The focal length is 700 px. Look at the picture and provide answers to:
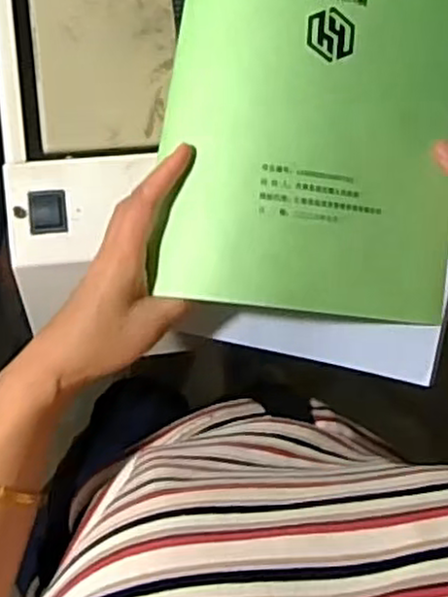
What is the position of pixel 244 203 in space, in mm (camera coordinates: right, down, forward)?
(13, -61, 447)

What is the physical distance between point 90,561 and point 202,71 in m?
0.31

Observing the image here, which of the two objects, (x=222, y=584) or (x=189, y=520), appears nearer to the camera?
(x=222, y=584)

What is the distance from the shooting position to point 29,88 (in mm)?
521

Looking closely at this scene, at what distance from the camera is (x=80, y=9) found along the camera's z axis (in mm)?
523

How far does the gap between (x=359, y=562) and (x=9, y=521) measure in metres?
0.22

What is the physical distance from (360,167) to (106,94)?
0.20m

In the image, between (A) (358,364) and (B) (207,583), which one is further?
(A) (358,364)

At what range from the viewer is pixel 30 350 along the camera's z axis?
1.405 ft

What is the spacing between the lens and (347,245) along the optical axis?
463 mm

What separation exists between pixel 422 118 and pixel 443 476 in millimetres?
273

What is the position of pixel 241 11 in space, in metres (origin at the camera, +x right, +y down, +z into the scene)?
(0.011, -0.189, 0.454)

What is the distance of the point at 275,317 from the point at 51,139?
20.9cm

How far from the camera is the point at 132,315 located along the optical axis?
0.43m

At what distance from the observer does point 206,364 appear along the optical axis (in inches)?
53.81

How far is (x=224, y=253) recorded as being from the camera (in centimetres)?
45.0

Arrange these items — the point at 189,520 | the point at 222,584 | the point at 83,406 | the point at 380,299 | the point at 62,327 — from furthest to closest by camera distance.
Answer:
the point at 83,406, the point at 380,299, the point at 62,327, the point at 189,520, the point at 222,584

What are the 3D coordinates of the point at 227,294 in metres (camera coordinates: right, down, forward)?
(0.003, -0.003, 0.451)

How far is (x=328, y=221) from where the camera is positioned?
1.504 feet

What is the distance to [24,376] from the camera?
0.42 m

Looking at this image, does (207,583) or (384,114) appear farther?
(384,114)

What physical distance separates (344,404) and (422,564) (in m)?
1.16

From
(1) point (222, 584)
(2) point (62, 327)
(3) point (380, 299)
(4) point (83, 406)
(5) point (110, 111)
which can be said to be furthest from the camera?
(4) point (83, 406)
